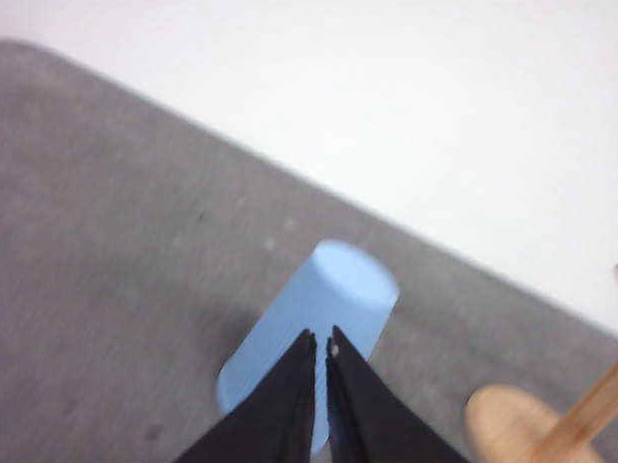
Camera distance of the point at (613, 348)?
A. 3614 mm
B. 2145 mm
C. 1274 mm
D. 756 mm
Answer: D. 756 mm
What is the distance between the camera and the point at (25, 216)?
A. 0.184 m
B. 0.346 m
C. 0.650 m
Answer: B. 0.346 m
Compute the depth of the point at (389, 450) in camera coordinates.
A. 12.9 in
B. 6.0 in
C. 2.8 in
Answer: C. 2.8 in
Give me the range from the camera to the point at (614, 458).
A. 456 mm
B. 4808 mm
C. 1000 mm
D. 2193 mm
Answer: A. 456 mm
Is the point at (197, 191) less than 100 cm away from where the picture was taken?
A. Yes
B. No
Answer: A. Yes
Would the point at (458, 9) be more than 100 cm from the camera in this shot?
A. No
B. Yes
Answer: A. No
